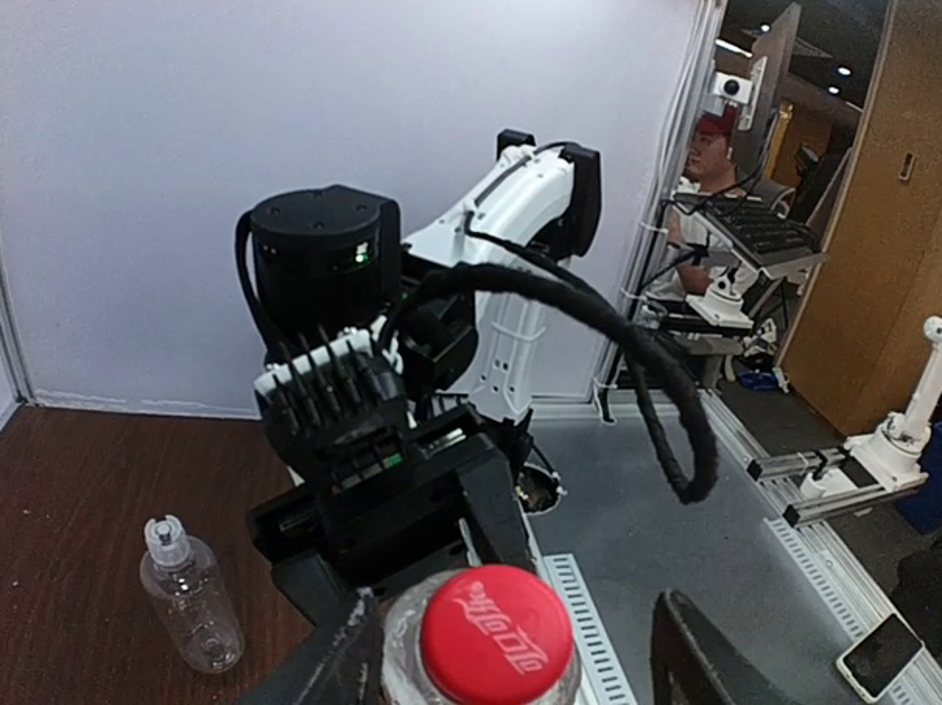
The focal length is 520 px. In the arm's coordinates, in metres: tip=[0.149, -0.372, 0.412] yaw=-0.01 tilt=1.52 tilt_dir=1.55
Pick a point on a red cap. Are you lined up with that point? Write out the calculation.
Red cap: at (495, 626)
Where the gripper would land, going straight down: (517, 618)
Error right in the image ≈ -0.005 m
Error up in the image ≈ -0.005 m
Image right, in the arm's axes = (cos(yaw), sin(yaw)) = (cos(-0.01), sin(-0.01)) = (1.000, -0.010)
Image up, in the arm's axes = (-sin(yaw), cos(yaw)) = (0.010, 1.000)
Move = error right * image right + error up * image up = -0.005 * (1.000, -0.010) + (-0.005) * (0.010, 1.000) = (-0.005, -0.005) m
Goal = tip + move = (0.149, -0.372) + (-0.005, -0.005) = (0.144, -0.377) m
Length of the move = sqrt((-0.005)^2 + (-0.005)^2) = 0.007 m
Lined up (within 0.02 m)? 0.007 < 0.02, so yes
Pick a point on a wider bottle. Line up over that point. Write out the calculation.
Wider bottle: at (181, 576)
Where the gripper would land, going straight down: (517, 618)
Error right in the image ≈ -0.219 m
Error up in the image ≈ 0.143 m
Image right, in the arm's axes = (cos(yaw), sin(yaw)) = (cos(-0.01), sin(-0.01)) = (1.000, -0.010)
Image up, in the arm's axes = (-sin(yaw), cos(yaw)) = (0.010, 1.000)
Move = error right * image right + error up * image up = -0.219 * (1.000, -0.010) + 0.143 * (0.010, 1.000) = (-0.218, 0.145) m
Goal = tip + move = (0.149, -0.372) + (-0.218, 0.145) = (-0.069, -0.227) m
Length of the move = sqrt((-0.218)^2 + 0.145^2) = 0.262 m
Lined up before moving (within 0.02 m)? 0.262 >= 0.02, so no
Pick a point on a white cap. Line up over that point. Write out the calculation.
White cap: at (167, 542)
Where the gripper would land, going straight down: (517, 618)
Error right in the image ≈ -0.224 m
Error up in the image ≈ 0.149 m
Image right, in the arm's axes = (cos(yaw), sin(yaw)) = (cos(-0.01), sin(-0.01)) = (1.000, -0.010)
Image up, in the arm's axes = (-sin(yaw), cos(yaw)) = (0.010, 1.000)
Move = error right * image right + error up * image up = -0.224 * (1.000, -0.010) + 0.149 * (0.010, 1.000) = (-0.223, 0.151) m
Goal = tip + move = (0.149, -0.372) + (-0.223, 0.151) = (-0.074, -0.221) m
Length of the move = sqrt((-0.223)^2 + 0.151^2) = 0.269 m
Lined up before moving (within 0.02 m)? 0.269 >= 0.02, so no
